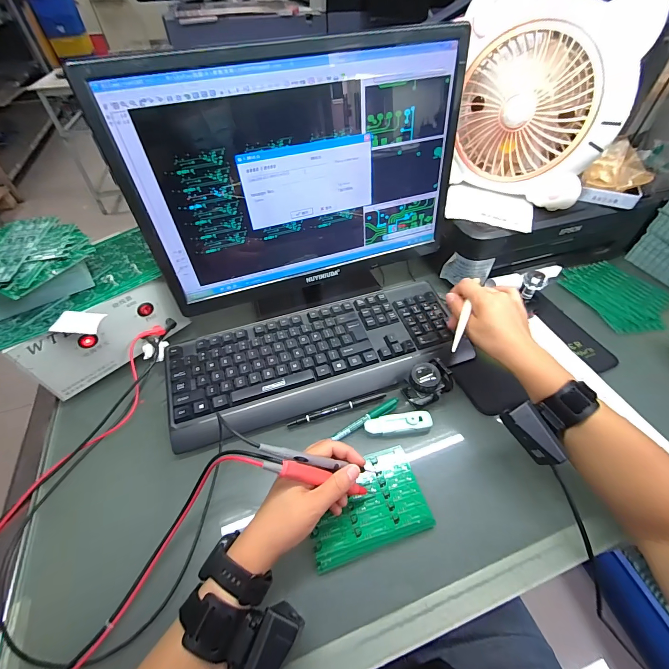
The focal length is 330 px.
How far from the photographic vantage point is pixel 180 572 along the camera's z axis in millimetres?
335

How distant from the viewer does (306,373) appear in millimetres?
461

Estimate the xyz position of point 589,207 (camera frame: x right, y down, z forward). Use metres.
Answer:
(0.452, -0.226, 0.582)

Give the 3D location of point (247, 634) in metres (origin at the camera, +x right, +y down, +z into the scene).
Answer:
(-0.072, 0.249, 0.272)

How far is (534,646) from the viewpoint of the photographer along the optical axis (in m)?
0.466

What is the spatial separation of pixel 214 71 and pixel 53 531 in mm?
531

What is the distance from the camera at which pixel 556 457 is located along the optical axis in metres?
0.343

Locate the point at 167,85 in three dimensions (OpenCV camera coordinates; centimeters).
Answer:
(-17.0, -25.3, 33.3)

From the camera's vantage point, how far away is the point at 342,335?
0.498m

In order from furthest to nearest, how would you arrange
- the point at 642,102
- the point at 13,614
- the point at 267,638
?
the point at 642,102, the point at 13,614, the point at 267,638

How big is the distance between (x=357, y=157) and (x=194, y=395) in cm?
38.7

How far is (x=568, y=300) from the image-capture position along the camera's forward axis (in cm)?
59.9

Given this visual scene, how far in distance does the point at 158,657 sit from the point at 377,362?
14.50 inches

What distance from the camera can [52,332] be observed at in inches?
15.83

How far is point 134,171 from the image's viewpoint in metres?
0.369

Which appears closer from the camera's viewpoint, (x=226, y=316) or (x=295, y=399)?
(x=295, y=399)

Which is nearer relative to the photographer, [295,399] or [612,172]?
[295,399]

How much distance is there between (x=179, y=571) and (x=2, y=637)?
0.525 feet

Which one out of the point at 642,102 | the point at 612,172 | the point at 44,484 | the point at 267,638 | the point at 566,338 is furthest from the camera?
the point at 642,102

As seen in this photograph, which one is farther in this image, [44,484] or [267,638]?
[44,484]

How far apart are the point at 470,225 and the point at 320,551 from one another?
509 millimetres

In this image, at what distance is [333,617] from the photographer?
31.7 cm

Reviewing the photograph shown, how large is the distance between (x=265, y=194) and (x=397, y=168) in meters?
0.194
